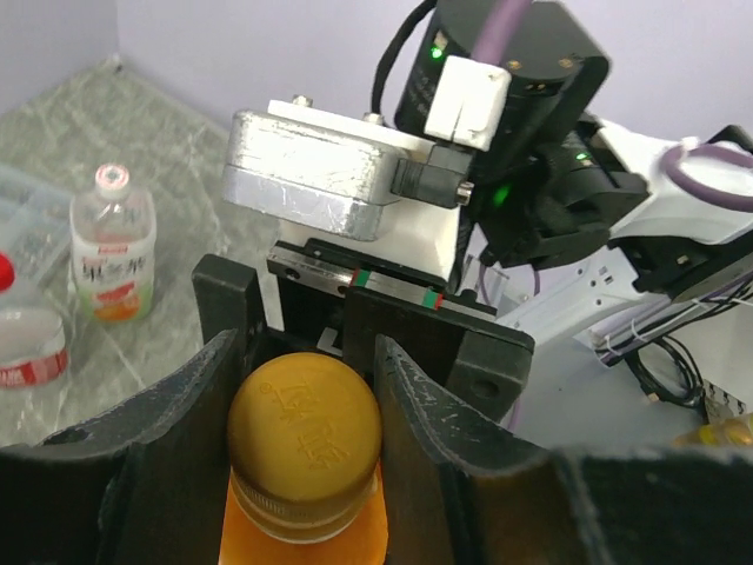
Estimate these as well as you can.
the red-capped bottle at 13,328 depth estimate - 17.6in
the white-labelled bottle at 113,252 width across - 3.1in
